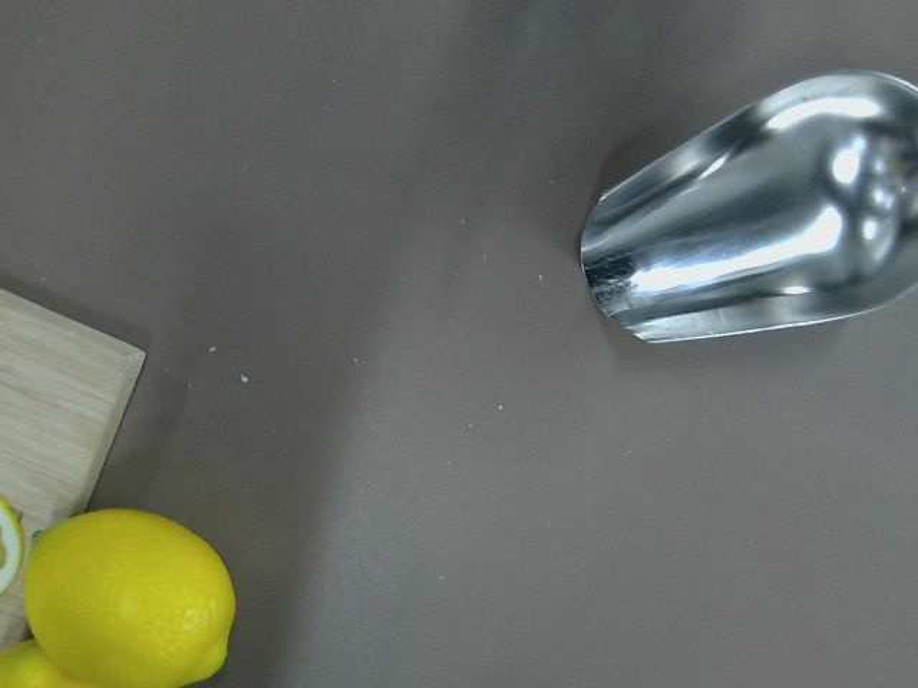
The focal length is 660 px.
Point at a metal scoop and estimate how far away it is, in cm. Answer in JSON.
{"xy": [760, 244], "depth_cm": 27.9}
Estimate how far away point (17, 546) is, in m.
0.29
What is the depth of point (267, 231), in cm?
29.9
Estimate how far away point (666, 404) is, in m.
0.31
